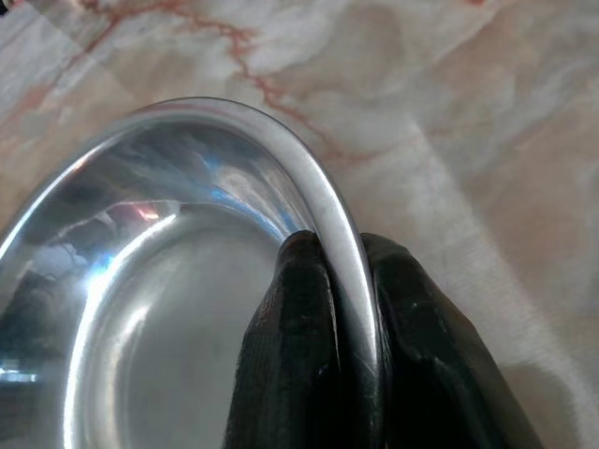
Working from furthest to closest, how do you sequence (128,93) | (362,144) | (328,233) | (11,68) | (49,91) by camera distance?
(11,68) → (49,91) → (128,93) → (362,144) → (328,233)

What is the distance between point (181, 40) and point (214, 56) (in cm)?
5.1

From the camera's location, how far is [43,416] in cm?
14.8

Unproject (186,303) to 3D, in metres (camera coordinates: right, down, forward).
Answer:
(-0.043, 0.032, 0.144)

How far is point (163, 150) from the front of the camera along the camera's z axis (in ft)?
0.469

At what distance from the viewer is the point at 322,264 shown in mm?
77

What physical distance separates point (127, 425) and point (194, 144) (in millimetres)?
106

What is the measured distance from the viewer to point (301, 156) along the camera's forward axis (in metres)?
0.099

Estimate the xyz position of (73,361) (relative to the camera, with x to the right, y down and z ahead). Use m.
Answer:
(-0.096, 0.059, 0.159)

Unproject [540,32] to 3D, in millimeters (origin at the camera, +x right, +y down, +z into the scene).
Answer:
(86, -67, 134)

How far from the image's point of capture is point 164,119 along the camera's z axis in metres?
0.132

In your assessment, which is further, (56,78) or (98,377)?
(56,78)

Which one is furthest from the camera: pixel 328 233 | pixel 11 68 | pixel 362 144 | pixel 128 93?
pixel 11 68

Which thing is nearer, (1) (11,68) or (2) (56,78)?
(2) (56,78)

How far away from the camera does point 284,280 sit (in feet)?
0.230

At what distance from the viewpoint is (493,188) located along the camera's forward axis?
116 millimetres

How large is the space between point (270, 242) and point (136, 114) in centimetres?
7.1

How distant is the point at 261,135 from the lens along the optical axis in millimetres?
108

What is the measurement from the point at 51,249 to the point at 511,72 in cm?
19.3

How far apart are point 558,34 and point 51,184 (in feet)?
0.659

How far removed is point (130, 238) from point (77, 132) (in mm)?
144

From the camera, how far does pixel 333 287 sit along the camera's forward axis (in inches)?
2.92
